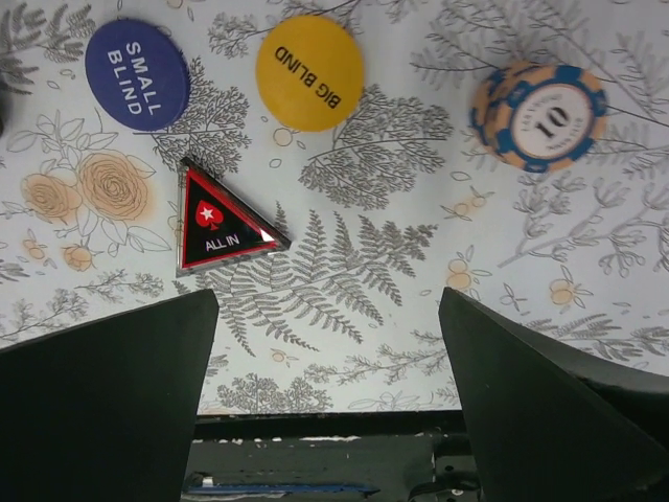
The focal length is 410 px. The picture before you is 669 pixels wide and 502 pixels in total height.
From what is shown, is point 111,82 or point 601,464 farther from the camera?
point 111,82

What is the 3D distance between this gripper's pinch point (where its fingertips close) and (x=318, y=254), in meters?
0.080

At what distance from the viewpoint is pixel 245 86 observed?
18.7 centimetres

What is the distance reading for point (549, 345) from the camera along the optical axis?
0.302 feet

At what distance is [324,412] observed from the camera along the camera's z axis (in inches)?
11.54

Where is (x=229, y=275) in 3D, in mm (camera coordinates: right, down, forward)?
(-61, 14, 240)

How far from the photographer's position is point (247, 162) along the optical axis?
8.08 inches

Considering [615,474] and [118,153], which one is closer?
[615,474]

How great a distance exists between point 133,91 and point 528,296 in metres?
0.230

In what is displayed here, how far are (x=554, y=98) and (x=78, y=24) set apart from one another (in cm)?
20.3

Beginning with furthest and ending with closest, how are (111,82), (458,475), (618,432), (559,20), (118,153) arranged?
(458,475) → (118,153) → (111,82) → (559,20) → (618,432)

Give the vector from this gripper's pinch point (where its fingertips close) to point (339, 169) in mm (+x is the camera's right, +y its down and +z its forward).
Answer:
(5, -58, 54)

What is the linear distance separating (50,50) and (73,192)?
7.1cm

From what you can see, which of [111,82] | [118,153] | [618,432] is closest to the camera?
[618,432]

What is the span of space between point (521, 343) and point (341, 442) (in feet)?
0.807

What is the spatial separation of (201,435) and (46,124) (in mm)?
240

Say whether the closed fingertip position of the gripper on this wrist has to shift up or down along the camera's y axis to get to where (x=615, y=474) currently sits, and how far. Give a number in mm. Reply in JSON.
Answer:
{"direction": "down", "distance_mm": 17}

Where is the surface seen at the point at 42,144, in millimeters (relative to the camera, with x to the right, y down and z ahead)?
(-151, -56, 211)

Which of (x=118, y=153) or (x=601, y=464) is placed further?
(x=118, y=153)

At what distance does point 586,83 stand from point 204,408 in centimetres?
30.0

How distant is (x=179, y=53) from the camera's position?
0.182 m

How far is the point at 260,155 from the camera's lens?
0.203 m

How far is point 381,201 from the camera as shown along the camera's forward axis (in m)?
0.209

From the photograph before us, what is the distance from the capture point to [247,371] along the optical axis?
27.8 cm

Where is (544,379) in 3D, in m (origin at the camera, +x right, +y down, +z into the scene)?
(0.041, 0.024, 0.078)

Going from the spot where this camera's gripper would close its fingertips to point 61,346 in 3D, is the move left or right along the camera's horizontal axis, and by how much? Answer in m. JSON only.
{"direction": "left", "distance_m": 0.051}

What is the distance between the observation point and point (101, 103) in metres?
0.194
